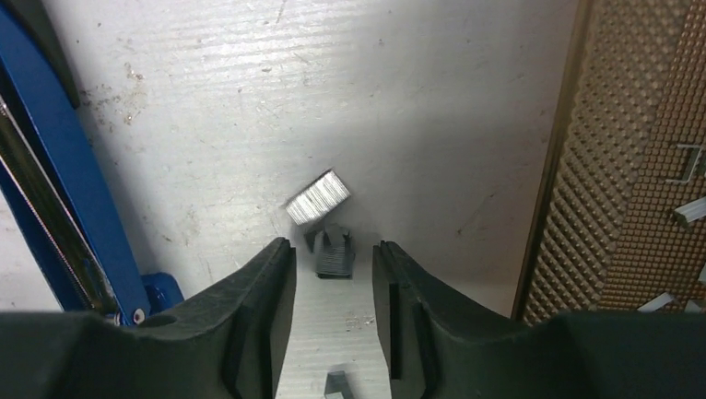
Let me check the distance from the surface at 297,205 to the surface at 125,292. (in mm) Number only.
71
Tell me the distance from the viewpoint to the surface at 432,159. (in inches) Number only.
6
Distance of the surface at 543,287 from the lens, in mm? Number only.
155
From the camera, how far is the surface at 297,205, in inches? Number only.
6
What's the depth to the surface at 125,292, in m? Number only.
0.14
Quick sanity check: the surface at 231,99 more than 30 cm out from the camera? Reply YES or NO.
NO.
